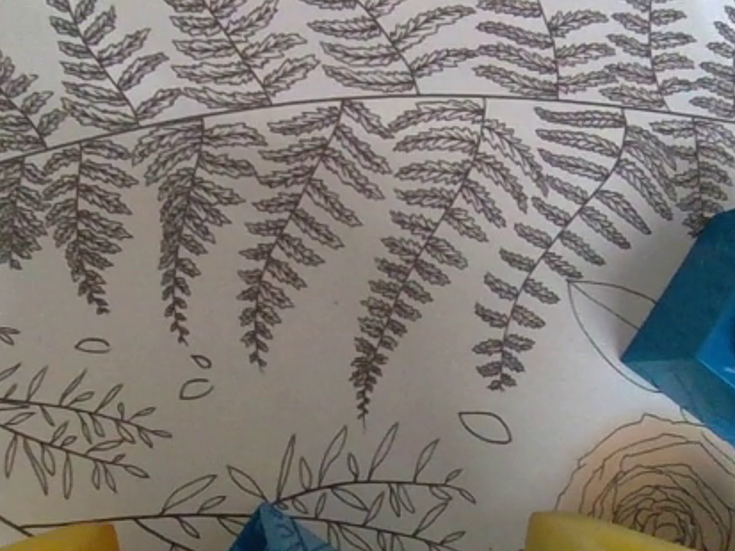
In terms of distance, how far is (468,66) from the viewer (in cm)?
12.1

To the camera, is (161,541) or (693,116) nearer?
(161,541)

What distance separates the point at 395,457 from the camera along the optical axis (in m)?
0.109

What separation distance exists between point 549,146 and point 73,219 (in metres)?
0.079

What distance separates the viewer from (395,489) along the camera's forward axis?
0.356ft

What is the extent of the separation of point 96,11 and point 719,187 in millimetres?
110

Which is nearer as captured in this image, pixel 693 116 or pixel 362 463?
pixel 362 463

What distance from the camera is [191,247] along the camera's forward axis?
0.107m

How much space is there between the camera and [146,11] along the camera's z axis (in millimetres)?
112

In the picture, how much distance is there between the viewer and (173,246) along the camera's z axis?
0.107m

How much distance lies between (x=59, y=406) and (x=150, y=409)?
1.4cm

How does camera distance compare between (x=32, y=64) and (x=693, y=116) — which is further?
(x=693, y=116)

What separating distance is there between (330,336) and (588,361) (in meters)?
0.043

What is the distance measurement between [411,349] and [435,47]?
5.2cm

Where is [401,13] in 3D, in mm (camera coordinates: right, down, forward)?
(6, -45, 120)

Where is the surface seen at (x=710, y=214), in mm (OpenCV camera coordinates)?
(60, -11, 126)

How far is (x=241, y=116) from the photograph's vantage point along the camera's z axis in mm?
112

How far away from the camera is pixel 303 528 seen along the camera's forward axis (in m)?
0.102

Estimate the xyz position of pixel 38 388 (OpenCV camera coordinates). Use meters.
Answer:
(-0.050, 0.017, 0.100)

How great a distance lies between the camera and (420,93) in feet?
0.390

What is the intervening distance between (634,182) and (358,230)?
49 mm
